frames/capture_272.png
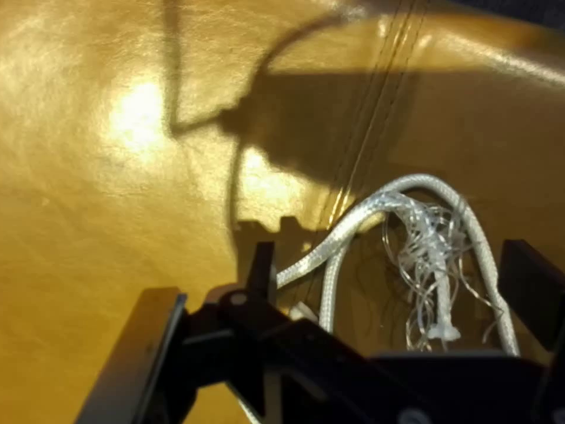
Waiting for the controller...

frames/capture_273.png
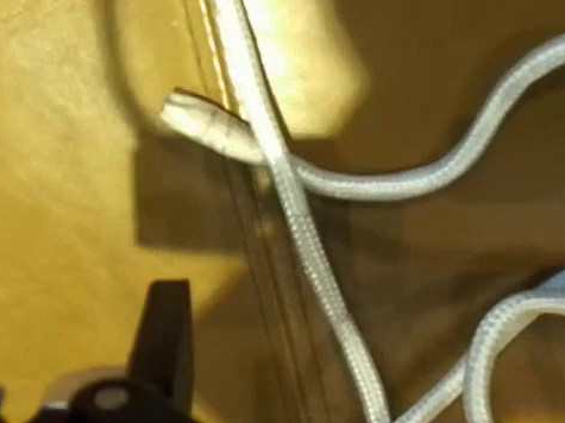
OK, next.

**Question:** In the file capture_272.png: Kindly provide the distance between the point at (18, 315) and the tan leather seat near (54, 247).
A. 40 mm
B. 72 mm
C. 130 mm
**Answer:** A. 40 mm

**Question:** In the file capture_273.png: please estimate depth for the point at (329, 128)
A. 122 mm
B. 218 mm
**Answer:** B. 218 mm

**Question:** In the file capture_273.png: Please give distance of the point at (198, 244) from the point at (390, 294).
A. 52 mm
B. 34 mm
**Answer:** A. 52 mm

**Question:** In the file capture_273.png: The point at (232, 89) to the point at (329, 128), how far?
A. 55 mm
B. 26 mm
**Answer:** B. 26 mm

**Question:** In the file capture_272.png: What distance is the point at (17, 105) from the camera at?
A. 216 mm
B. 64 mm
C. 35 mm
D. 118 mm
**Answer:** A. 216 mm

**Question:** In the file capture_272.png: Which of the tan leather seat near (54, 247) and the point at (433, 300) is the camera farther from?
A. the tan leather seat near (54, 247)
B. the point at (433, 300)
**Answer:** A. the tan leather seat near (54, 247)

